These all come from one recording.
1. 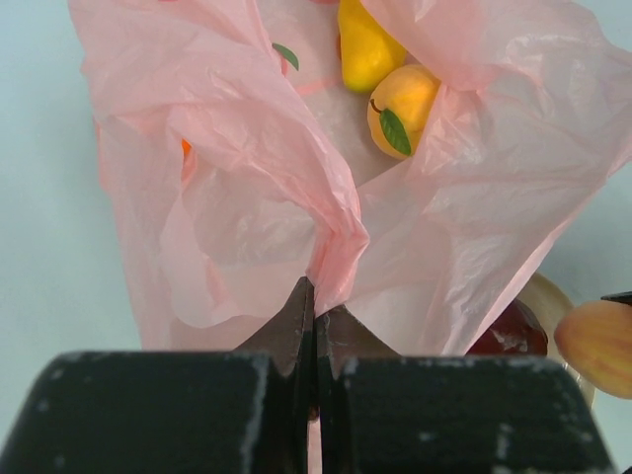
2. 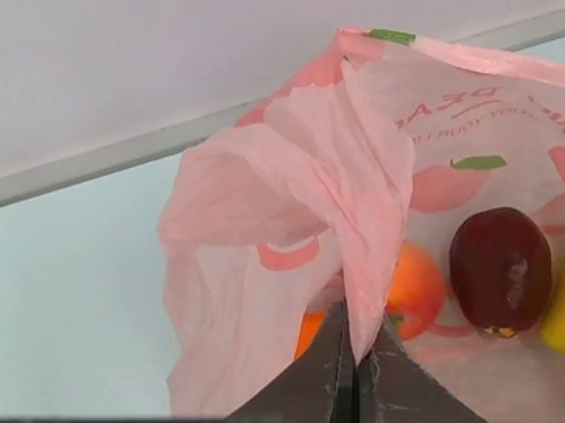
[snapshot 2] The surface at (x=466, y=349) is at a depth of 42.0 centimeters.
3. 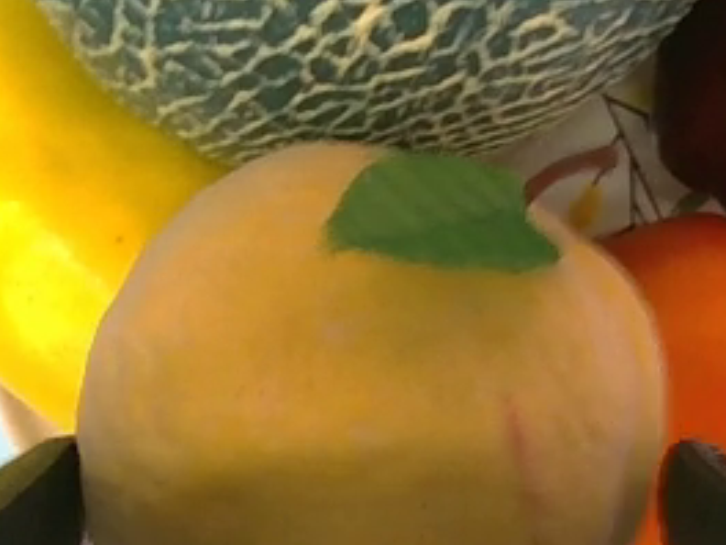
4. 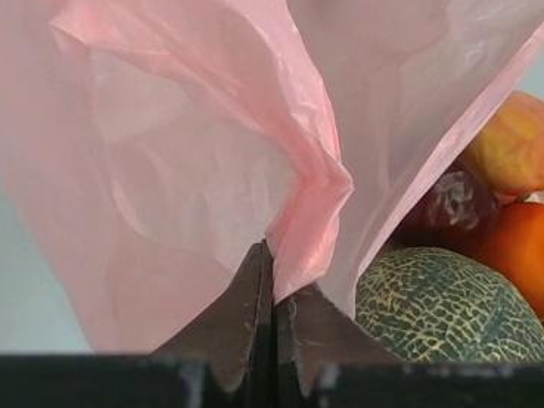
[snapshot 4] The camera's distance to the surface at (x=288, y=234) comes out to 12.2 centimeters.
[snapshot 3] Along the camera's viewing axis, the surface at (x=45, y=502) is 12.9 centimeters out.
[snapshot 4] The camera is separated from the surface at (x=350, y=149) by 36.4 centimeters.
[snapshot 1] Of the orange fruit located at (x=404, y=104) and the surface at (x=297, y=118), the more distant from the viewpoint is the orange fruit located at (x=404, y=104).
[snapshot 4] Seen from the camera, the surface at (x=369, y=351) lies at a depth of 8.3 centimeters.
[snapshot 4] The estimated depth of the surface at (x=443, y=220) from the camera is 32.3 centimeters.
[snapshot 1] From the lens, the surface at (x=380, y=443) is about 2.8 centimeters away.
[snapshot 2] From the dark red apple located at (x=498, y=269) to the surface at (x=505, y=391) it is 10.0 centimeters.
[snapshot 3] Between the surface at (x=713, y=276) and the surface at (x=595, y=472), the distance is 7.7 centimeters.
